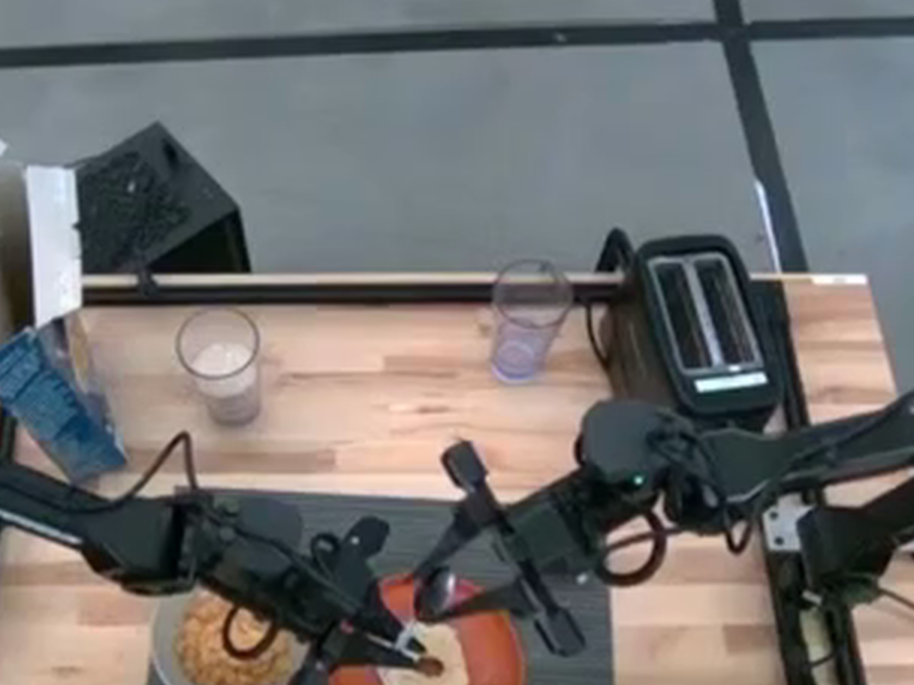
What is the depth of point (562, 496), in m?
0.727
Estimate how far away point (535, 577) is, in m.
0.741
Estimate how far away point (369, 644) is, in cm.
81.7
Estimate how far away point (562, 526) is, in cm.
67.0
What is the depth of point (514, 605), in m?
0.718
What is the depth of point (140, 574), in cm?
77.4
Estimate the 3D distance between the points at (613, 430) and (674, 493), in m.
0.079
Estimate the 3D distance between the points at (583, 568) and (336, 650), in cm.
23.2
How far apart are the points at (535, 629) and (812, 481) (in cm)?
23.7
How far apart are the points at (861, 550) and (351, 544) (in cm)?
47.1
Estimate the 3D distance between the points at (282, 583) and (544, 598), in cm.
21.5
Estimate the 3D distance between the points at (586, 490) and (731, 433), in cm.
12.1
